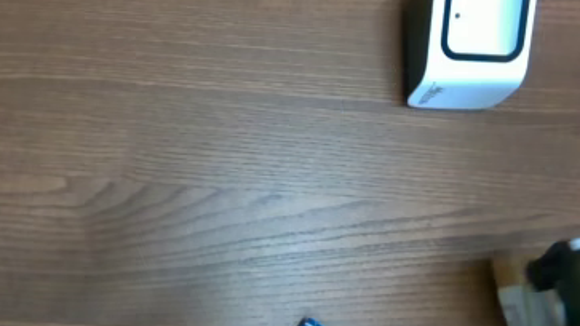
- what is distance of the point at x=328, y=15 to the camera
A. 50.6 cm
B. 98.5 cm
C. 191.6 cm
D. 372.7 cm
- A
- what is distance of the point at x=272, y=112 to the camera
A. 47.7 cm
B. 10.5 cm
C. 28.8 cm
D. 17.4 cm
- A
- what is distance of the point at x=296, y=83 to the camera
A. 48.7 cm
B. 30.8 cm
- A
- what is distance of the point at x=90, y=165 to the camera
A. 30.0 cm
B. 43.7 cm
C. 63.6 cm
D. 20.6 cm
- B
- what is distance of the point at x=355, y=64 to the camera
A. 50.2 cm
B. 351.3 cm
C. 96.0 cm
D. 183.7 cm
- A
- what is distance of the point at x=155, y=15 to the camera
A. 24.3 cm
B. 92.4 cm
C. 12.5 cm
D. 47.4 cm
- D
